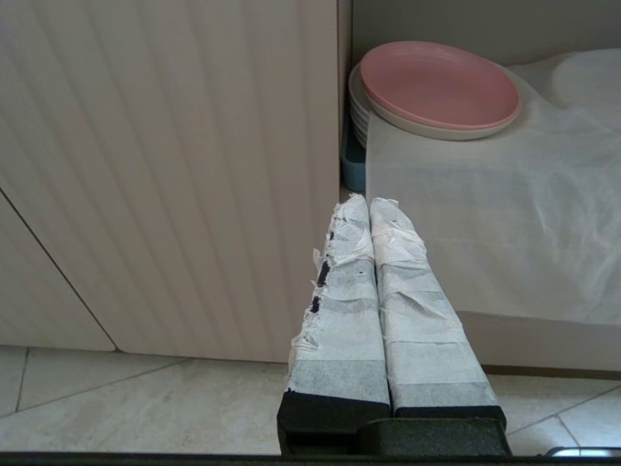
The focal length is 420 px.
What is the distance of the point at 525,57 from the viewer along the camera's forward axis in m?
0.690

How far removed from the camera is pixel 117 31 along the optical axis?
35.8cm

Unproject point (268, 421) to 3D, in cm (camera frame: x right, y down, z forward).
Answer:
(-7.3, 33.2, 74.2)

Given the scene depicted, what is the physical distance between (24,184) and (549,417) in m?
0.858

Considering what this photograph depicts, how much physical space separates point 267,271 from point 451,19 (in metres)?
0.500

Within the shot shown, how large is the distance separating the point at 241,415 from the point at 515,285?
513 mm

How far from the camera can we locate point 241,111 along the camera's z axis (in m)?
0.399

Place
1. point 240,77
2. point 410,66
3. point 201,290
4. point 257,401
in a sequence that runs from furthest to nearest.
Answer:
point 257,401 → point 201,290 → point 410,66 → point 240,77

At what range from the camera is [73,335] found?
759mm

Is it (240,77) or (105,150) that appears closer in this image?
(240,77)

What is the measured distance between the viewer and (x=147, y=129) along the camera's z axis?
0.425 meters

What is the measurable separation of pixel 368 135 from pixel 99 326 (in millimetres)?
553

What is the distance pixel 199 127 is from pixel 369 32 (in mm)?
427

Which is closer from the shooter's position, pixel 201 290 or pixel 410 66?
pixel 410 66

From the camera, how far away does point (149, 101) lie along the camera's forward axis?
40.2 cm

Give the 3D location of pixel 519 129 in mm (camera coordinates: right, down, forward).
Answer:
(245, -122, 481)

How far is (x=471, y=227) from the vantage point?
1.605 feet

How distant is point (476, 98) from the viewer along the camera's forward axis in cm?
52.5

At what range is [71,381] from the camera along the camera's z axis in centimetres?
82.2

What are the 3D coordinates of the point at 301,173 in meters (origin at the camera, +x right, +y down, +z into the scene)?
(-0.008, -0.063, 0.444)

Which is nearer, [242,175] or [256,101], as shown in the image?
[256,101]

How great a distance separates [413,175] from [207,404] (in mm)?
569

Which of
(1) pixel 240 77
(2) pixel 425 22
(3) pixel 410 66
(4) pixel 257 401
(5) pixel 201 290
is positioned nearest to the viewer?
(1) pixel 240 77
